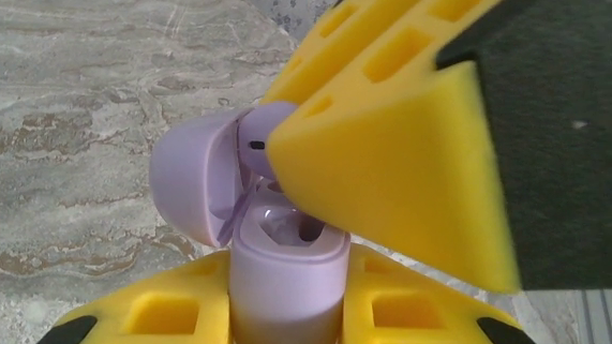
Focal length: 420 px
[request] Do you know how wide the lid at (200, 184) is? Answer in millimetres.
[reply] 18 mm
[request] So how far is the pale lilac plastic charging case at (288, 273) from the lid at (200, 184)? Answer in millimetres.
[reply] 19 mm
